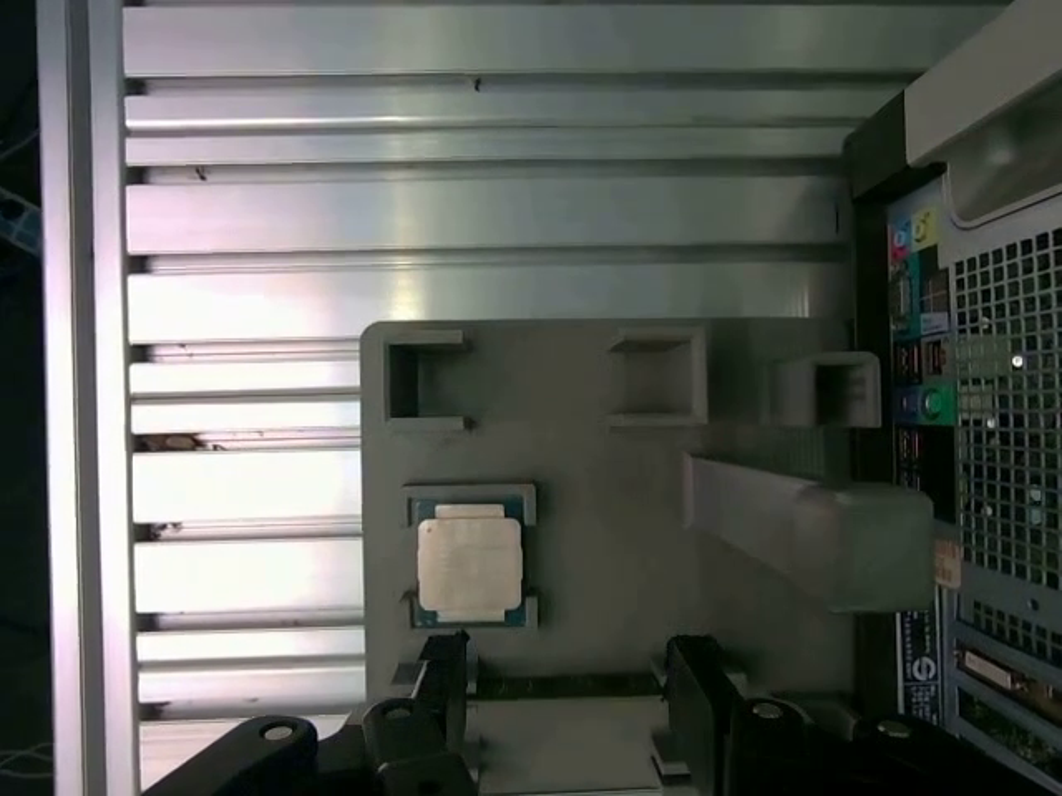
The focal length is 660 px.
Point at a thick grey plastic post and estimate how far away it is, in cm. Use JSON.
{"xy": [853, 546], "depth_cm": 15.0}
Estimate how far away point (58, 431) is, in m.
0.28
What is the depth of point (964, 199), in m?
0.23
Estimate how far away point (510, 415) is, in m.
0.29
